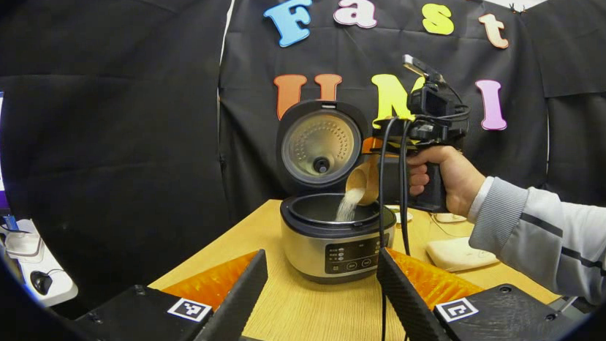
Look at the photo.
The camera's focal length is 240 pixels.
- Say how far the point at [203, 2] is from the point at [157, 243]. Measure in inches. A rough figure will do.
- roughly 49 inches
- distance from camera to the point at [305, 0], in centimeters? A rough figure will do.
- roughly 91 centimeters
